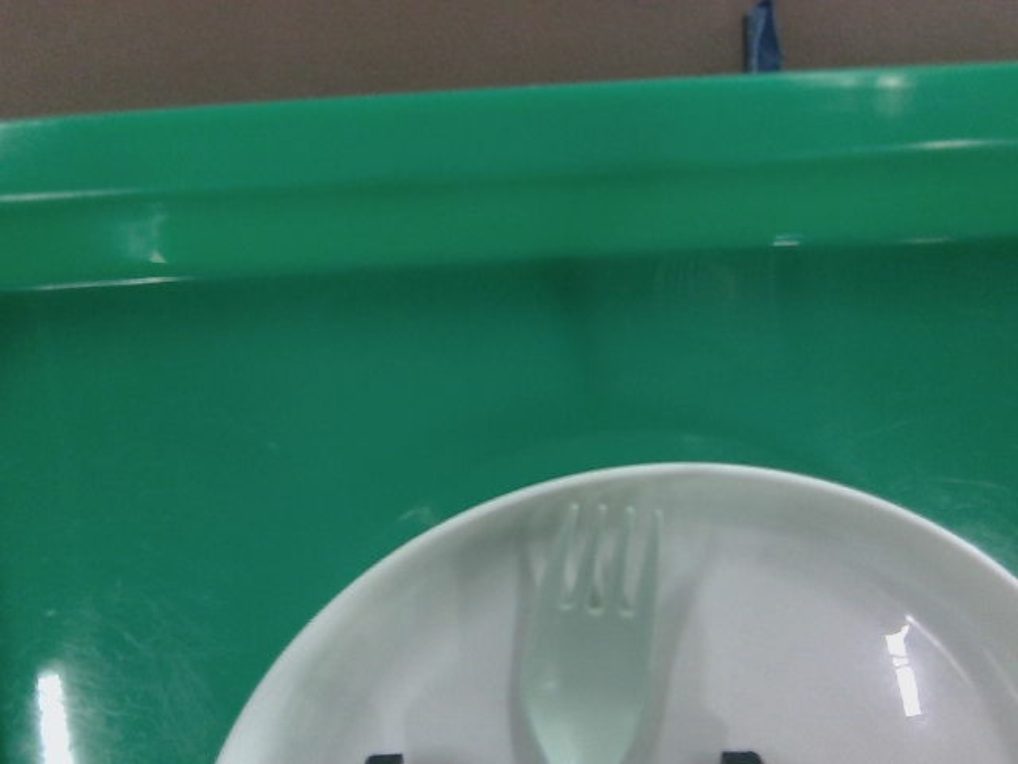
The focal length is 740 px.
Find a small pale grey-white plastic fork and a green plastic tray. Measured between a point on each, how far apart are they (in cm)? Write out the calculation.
Small pale grey-white plastic fork: at (584, 664), depth ≈ 14.6 cm
Green plastic tray: at (303, 330), depth ≈ 15.1 cm
Offset in the image plane ≈ 8.8 cm
Depth offset = 15.1 − 14.6 = 0.5 cm
Distance = √(offset in the image plane² + depth offset²) = √(8.8² + 0.5²) = 8.8 cm
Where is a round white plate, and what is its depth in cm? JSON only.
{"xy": [832, 629], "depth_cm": 14.6}
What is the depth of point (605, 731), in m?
0.15
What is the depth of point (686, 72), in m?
0.15
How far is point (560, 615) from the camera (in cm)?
14.5
